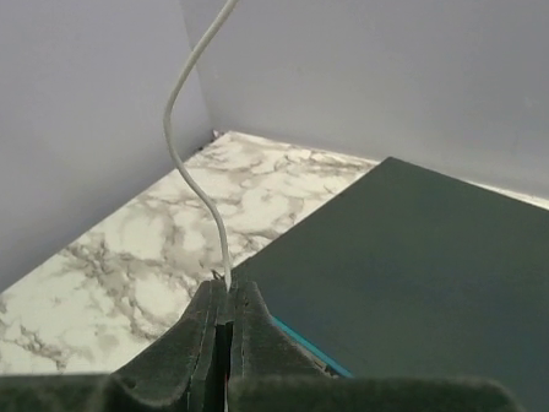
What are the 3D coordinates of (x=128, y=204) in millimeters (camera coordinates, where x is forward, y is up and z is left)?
(728, 3, 225)

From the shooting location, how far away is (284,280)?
0.48 m

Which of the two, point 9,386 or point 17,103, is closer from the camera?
point 9,386

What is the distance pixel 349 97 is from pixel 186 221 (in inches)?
11.40

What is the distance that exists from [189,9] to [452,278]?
0.59 m

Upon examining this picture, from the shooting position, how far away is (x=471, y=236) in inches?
19.58

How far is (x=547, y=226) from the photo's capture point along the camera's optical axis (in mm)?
492

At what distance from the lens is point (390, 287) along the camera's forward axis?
1.501 feet

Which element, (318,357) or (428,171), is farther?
(428,171)

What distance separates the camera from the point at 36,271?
628 millimetres

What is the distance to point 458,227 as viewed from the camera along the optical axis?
510 mm

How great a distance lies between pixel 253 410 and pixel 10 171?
69.0 cm

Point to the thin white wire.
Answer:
(169,128)

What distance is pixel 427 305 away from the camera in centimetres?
43.3

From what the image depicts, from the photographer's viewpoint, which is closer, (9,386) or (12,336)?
(9,386)

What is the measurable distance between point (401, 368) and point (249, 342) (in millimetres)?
330

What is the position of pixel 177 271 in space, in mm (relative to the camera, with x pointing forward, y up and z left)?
(586, -81, 120)

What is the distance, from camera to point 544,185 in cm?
59.8
